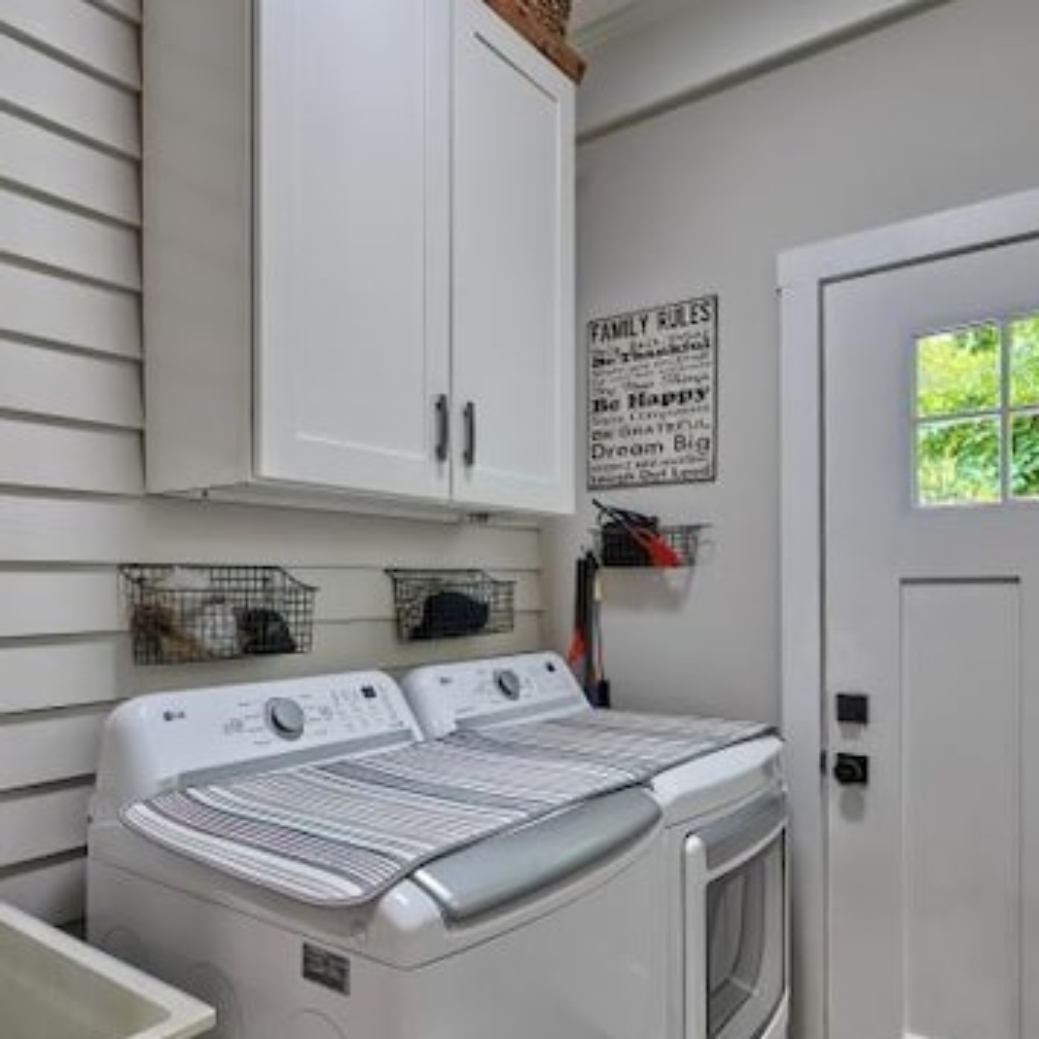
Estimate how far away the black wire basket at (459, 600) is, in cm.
219.5
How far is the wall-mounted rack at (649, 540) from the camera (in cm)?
235.2
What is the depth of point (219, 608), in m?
1.706
